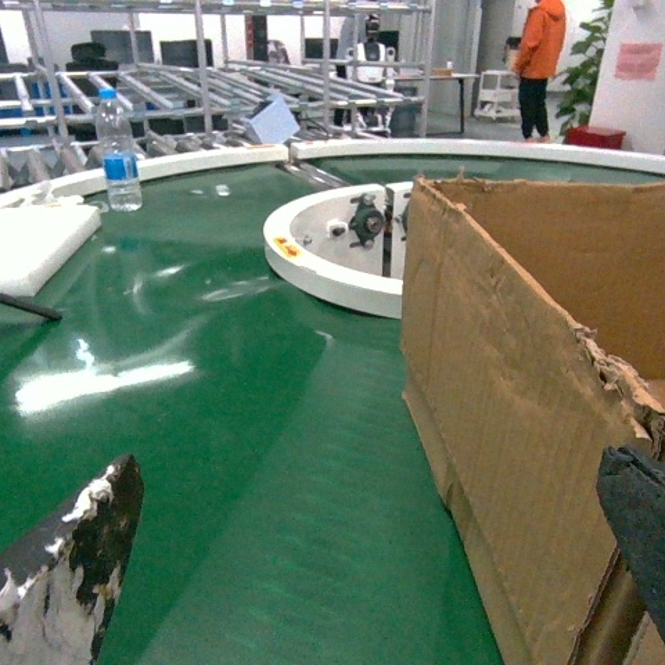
Q1. Tell me the along-axis distance from the gripper's tips to the belt at x=218, y=416. (Unit: millimetres)
A1. 323

Q2. What forward advance puts the fingertips level with the box at x=524, y=345 in millimetres?
A2. 134

Q3. Where is the belt at x=218, y=416 left-right relative to the gripper fingers, and how far in millimetres? Count right as positive.
A3. -104

